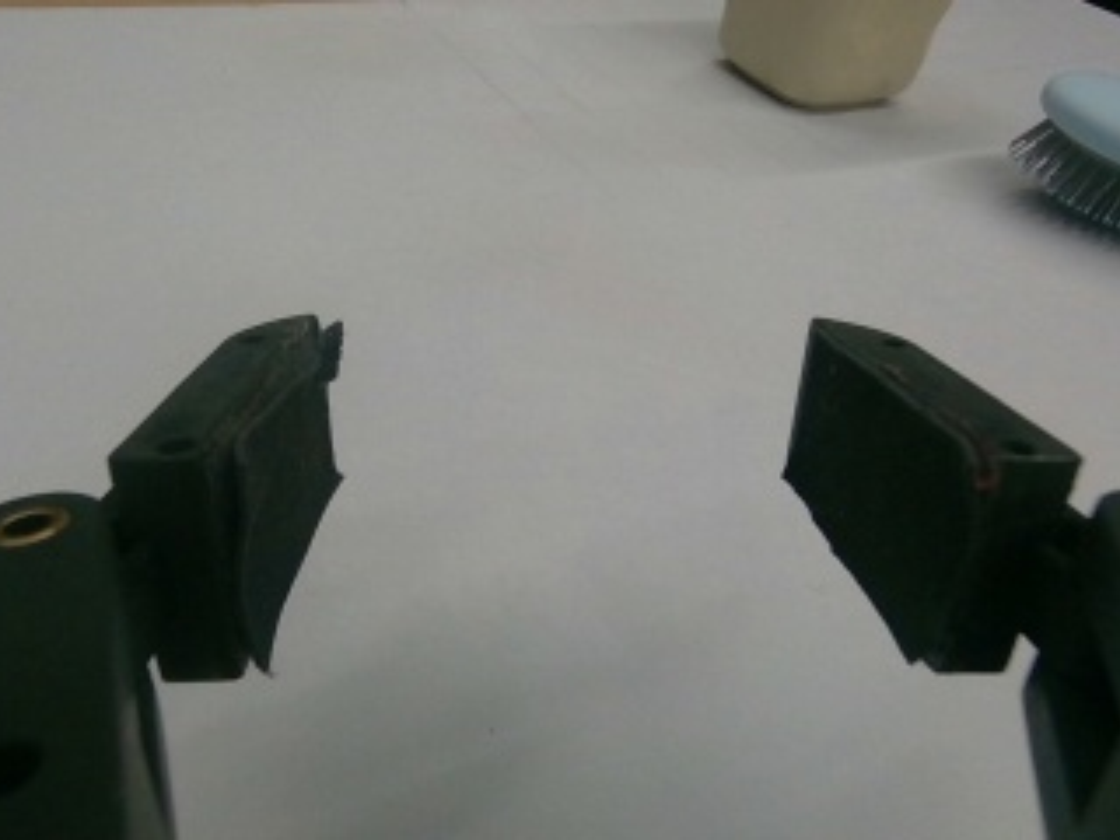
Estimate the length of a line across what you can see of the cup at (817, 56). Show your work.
Actual span ≈ 9.1 cm
Edge pixels: (722, 56), (922, 56)
Apparent span = 922 − 722 = 200 px
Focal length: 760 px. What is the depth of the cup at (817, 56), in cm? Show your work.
Distance from the camera = focal length × actual span / apparent span = 760 × 9.1 / 200 = 34.6 cm
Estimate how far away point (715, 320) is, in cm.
22.8
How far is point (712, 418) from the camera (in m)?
0.20
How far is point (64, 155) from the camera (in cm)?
25.4
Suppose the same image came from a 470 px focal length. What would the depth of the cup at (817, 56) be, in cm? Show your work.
Distance from the camera = focal length × actual span / apparent span = 470 × 9.1 / 200 = 21.4 cm
